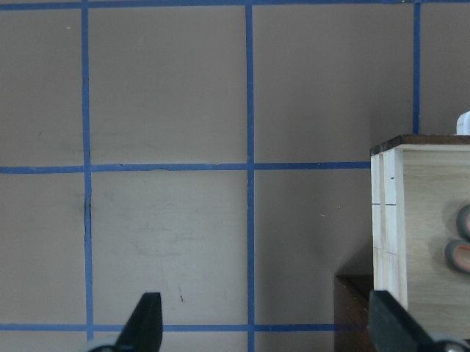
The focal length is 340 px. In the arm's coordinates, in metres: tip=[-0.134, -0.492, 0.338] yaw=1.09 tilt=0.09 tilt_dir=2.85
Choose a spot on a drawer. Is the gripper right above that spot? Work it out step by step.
Drawer: pixel (412, 220)
Where the gripper would land: (249, 212)
Gap right in the picture ≈ 0.181 m
Gap up in the picture ≈ 0.004 m
Picture right, in the arm's axes = (cos(yaw), sin(yaw)) = (cos(1.09), sin(1.09)) = (0.462, 0.887)
Picture up, in the arm's axes = (-sin(yaw), cos(yaw)) = (-0.887, 0.462)
Move = gap right × picture right + gap up × picture up = 0.181 × (0.462, 0.887) + 0.004 × (-0.887, 0.462) = (0.080, 0.162) m
New position = tip + move = (-0.134, -0.492) + (0.080, 0.162) = (-0.054, -0.330) m
Length of the move = √(0.080² + 0.162²) = 0.181 m
Lined up (within 0.02 m)? 0.181 ≥ 0.02, so no
